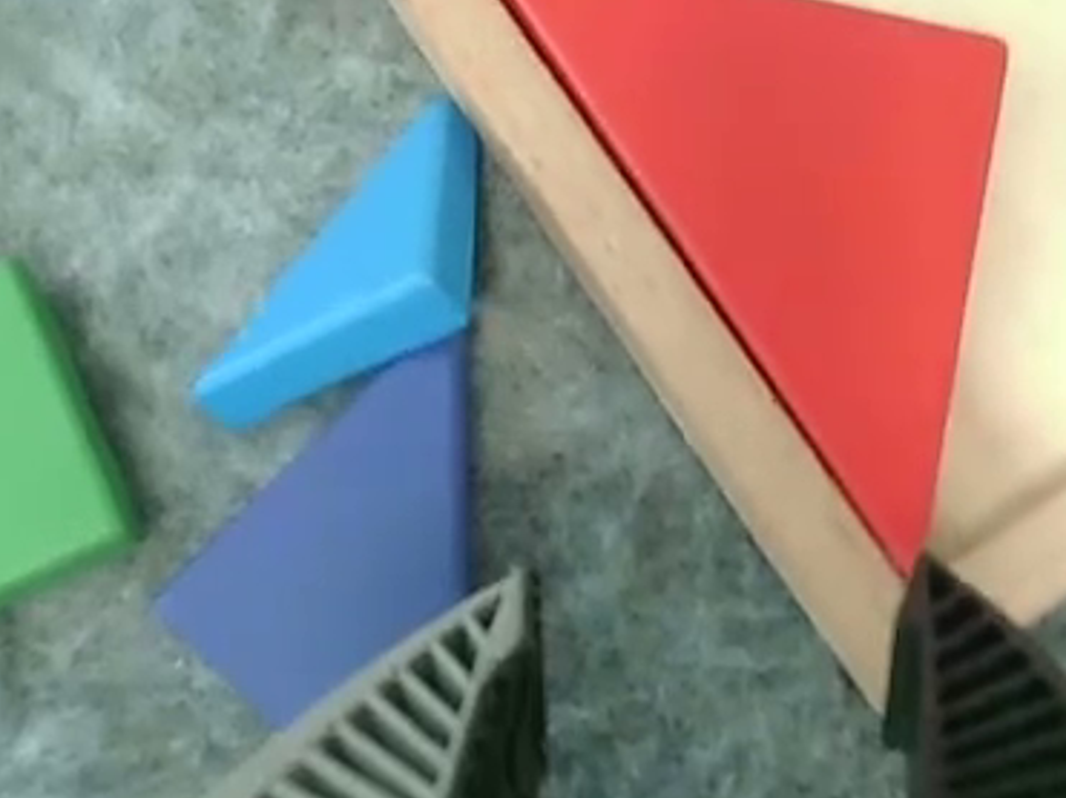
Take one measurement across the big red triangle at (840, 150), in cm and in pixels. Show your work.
Actual size ≈ 4.9 cm
Edges: (682, 259), (998, 43)
Size in pixels = √((998 − 682)² + (259 − 43)²) = 383 px
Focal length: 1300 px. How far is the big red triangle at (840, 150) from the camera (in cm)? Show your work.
Depth = focal length × actual size ÷ size in pixels = 1300 × 4.9 ÷ 383 = 16.6 cm
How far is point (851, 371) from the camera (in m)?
0.154
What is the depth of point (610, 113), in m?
0.157
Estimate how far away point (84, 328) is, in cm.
15.9
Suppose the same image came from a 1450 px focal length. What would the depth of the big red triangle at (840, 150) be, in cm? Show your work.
Depth = focal length × actual size ÷ size in pixels = 1450 × 4.9 ÷ 383 = 18.6 cm
